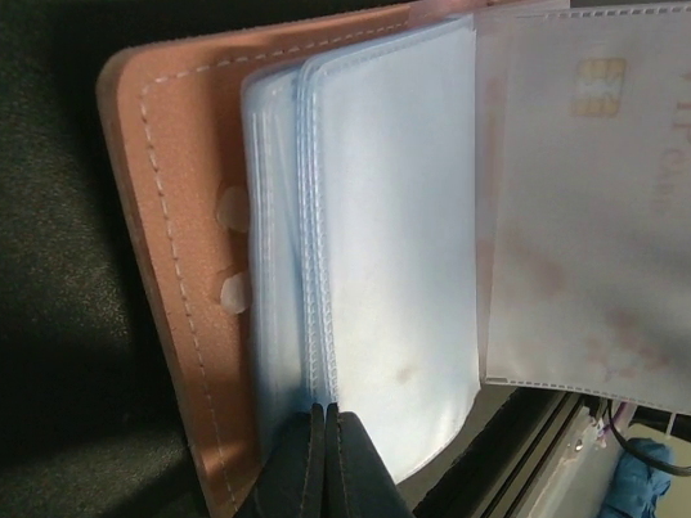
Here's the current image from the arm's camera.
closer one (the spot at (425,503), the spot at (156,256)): the spot at (156,256)
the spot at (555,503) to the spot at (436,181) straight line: 350 millimetres
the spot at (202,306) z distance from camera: 69 millimetres
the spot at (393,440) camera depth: 109 millimetres
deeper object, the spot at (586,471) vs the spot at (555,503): the spot at (586,471)
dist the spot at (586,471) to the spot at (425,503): 341 millimetres
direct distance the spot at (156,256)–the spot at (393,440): 70 millimetres
